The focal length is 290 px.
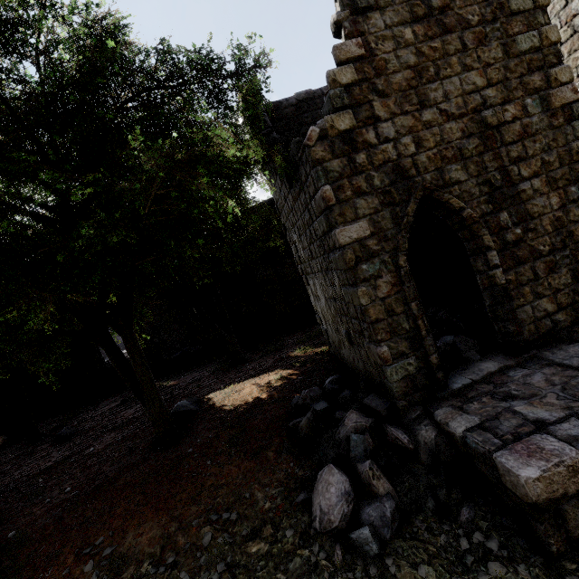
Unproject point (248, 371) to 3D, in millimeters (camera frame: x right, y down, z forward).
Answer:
(-1784, 3548, 12547)

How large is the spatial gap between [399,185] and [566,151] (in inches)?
154

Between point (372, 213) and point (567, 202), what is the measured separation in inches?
174

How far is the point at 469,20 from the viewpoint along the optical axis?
5.95m

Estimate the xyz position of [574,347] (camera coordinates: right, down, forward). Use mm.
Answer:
(5724, 1174, 5824)

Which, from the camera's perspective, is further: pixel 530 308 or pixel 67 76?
pixel 530 308

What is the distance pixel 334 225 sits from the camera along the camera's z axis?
5.75 m

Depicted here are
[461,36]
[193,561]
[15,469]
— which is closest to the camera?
[193,561]

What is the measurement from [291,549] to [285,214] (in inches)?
349

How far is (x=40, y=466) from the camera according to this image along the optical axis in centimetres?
927

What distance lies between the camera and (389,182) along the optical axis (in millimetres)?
5797

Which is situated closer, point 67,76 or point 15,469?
point 67,76

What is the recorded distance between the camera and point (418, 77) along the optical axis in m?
5.84

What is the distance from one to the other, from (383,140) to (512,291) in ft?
13.7

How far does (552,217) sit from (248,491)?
855 cm

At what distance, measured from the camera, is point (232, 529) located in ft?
16.8

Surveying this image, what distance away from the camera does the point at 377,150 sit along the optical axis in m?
5.76

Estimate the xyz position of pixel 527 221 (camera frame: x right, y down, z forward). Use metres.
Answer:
(5.08, -1.45, 6.16)

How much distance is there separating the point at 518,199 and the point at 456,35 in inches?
141

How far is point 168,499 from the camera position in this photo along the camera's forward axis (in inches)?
234

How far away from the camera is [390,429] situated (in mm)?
5633

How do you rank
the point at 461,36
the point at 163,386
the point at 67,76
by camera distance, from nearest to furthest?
the point at 67,76 → the point at 461,36 → the point at 163,386

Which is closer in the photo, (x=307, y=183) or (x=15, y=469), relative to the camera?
(x=307, y=183)
